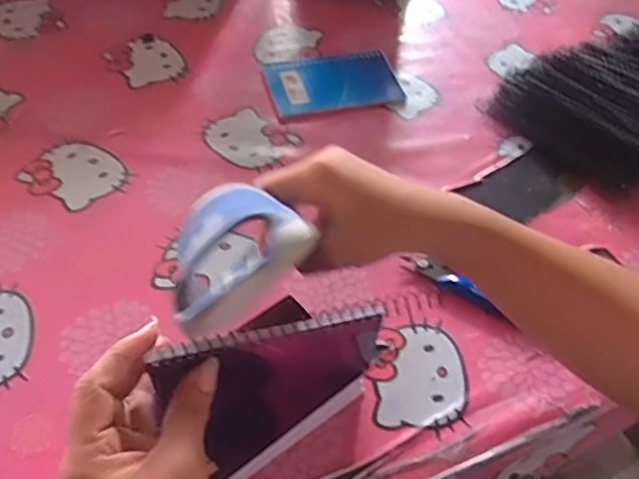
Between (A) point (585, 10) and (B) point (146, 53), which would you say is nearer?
(B) point (146, 53)

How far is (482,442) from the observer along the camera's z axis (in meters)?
0.40

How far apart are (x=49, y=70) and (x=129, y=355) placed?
42.4 centimetres

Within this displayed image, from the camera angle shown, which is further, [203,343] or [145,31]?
[145,31]

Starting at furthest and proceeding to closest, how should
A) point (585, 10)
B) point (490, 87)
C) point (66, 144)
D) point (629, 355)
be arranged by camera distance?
point (585, 10)
point (490, 87)
point (66, 144)
point (629, 355)

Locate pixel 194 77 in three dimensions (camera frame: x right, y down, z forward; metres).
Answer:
(-0.127, -0.165, 0.631)

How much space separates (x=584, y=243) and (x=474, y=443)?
8.65 inches

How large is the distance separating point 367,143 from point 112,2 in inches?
13.96

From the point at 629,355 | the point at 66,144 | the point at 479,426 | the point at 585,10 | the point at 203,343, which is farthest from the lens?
the point at 585,10

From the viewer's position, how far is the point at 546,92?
0.59m

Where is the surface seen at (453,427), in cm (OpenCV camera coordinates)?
(8.9, 12.5, 41.0)

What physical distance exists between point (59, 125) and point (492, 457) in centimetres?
46.3

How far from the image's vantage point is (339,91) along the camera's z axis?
2.052 feet

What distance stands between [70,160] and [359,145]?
262 millimetres

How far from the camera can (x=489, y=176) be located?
571 mm

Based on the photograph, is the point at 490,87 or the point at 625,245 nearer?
the point at 625,245

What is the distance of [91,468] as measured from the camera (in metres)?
0.28

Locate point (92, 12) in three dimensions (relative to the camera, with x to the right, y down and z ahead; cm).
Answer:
(-25.5, -25.5, 69.4)

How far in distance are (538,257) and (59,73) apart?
19.70 inches

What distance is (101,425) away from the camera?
0.29 metres

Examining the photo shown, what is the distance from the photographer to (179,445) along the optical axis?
30.3cm

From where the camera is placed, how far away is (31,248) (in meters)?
0.49

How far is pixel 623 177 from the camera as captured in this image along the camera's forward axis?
55.0 cm
